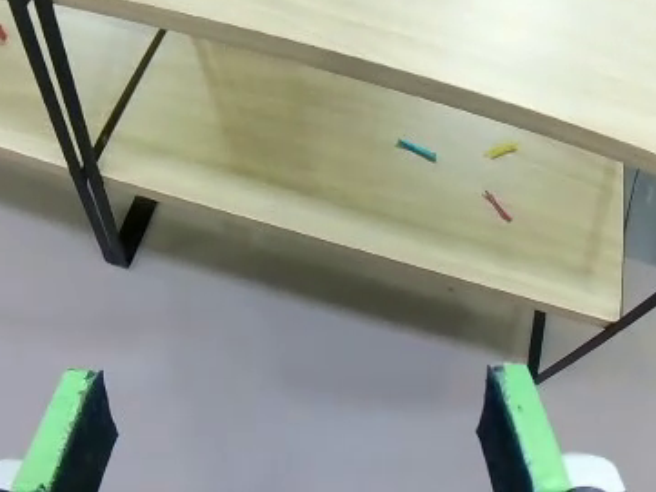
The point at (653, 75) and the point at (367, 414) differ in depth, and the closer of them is the point at (653, 75).
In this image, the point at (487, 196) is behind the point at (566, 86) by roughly 0.181 m.
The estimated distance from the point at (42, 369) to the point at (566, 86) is 0.475 m.
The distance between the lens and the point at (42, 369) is 0.534 m.
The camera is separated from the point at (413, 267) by 0.445 m.
